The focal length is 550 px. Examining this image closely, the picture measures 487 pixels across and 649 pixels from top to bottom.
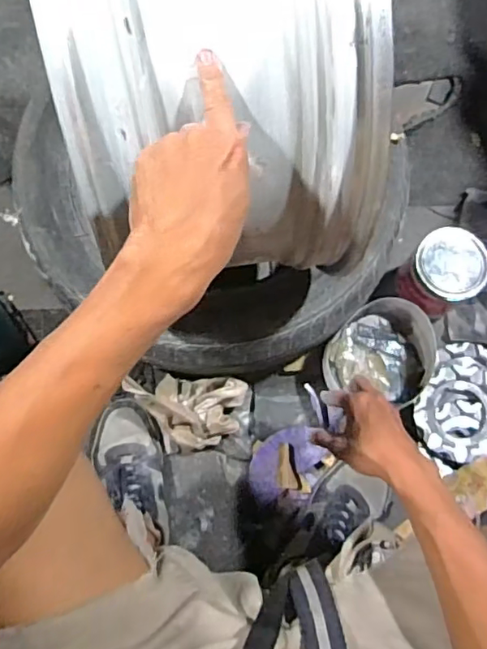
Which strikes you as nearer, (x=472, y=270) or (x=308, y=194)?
(x=308, y=194)

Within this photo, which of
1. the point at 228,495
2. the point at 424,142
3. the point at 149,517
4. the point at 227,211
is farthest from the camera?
the point at 424,142

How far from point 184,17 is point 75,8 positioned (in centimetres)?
7.7

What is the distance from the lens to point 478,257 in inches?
29.85

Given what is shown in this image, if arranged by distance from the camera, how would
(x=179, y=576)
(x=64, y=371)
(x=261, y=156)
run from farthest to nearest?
(x=179, y=576) > (x=261, y=156) > (x=64, y=371)

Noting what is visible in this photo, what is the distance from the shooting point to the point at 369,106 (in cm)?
42.6

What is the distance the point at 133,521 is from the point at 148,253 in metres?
0.36

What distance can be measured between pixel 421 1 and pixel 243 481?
2.985 ft

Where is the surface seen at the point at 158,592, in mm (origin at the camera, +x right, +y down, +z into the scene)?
(-78, 246, 500)

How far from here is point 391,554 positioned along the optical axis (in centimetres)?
58.4

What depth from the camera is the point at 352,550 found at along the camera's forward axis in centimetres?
58.2

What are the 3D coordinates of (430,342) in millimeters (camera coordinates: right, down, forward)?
(270, 26, 793)

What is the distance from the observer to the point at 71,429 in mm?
328

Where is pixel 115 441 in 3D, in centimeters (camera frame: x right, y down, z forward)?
(-18.2, 16.7, 78.2)

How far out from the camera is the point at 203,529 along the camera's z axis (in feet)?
2.60

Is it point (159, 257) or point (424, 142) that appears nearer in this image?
point (159, 257)

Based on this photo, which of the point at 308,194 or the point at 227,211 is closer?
the point at 227,211

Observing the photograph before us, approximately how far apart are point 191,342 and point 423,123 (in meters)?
0.57

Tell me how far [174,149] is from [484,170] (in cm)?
76.0

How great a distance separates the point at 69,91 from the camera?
1.249 feet

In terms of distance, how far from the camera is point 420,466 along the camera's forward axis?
537 millimetres

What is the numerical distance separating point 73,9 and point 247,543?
2.230ft

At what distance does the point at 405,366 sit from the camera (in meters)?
0.82
